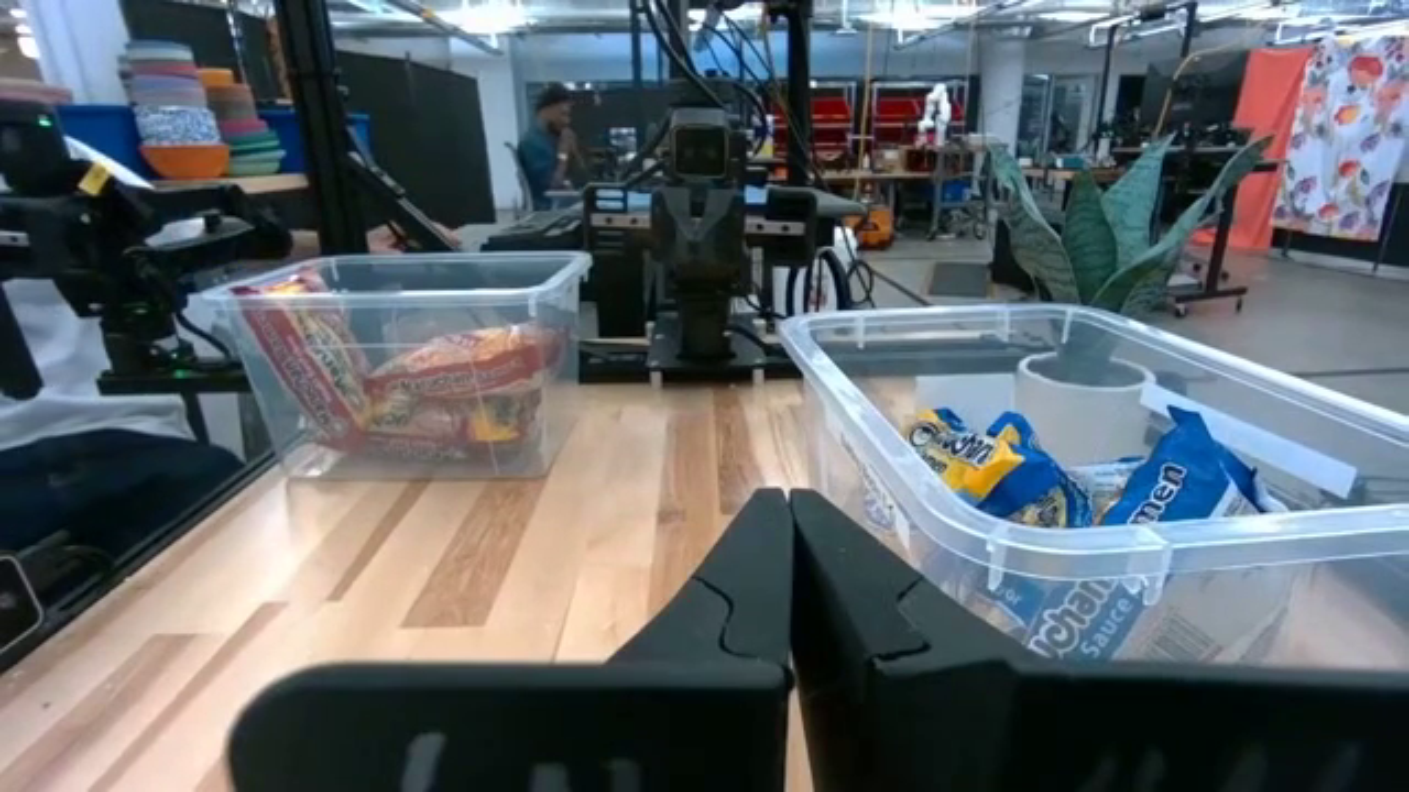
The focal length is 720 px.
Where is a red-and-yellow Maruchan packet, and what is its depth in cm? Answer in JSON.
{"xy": [481, 361], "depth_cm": 50.8}
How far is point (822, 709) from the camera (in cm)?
7.9
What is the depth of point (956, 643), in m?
0.062
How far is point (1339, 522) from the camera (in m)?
0.183
